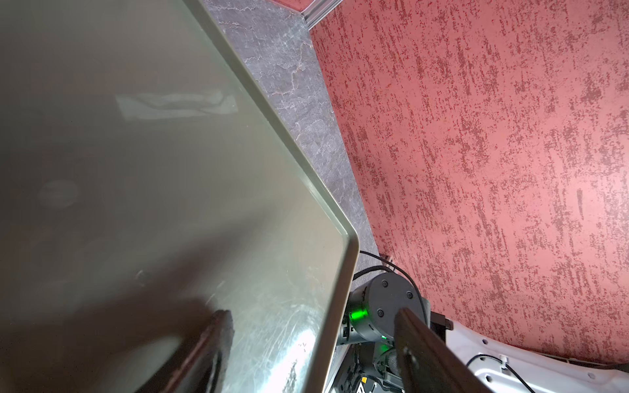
Which object lies further away from the lens, the spot at pixel (445,94) or the spot at pixel (323,203)?
spot at pixel (445,94)
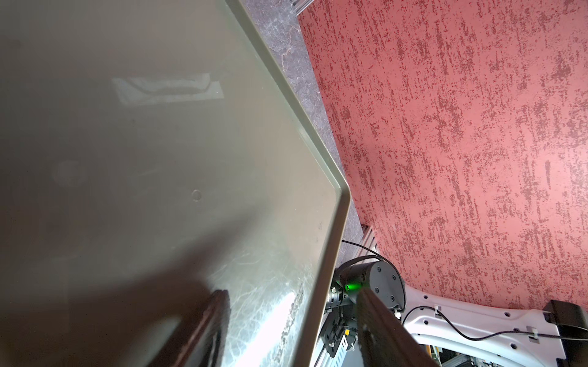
Which object lies further away from the lens, the spot at pixel (103,144) or the spot at pixel (279,186)?
spot at pixel (279,186)
